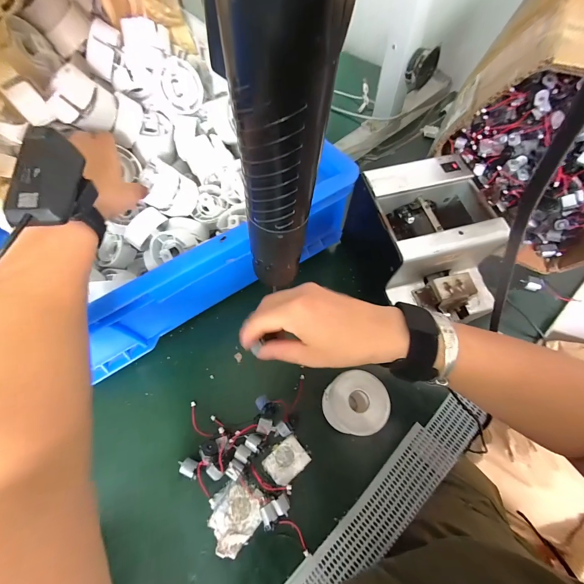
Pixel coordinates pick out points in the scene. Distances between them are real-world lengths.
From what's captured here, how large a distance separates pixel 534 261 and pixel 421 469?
366 millimetres

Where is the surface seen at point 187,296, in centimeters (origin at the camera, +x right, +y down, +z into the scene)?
(-14.7, 0.6, 38.3)

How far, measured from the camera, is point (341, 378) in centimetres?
30.0

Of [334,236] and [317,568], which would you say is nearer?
[317,568]

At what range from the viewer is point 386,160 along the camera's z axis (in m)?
0.525

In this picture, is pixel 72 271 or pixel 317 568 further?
pixel 317 568

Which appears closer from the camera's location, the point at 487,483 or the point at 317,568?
the point at 317,568

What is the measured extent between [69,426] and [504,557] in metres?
0.318

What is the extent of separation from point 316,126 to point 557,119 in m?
0.484

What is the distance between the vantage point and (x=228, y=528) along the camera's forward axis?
29.1cm

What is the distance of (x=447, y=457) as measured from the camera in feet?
1.043

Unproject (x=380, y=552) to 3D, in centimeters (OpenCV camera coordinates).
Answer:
(9.2, 27.0, 28.2)

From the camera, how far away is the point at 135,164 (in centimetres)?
33.3

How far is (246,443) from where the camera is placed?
312 millimetres

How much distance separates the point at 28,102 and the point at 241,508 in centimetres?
46.7

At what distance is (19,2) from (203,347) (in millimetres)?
411

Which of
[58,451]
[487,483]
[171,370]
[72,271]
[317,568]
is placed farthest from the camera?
[487,483]

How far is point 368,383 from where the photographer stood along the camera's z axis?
0.976ft

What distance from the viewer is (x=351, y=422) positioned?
281mm

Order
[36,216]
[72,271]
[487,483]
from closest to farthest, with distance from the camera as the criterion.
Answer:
[36,216]
[72,271]
[487,483]

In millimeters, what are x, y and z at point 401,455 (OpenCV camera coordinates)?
(129, 194, 322)

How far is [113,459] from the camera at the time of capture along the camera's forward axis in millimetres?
312

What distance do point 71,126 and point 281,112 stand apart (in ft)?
1.165
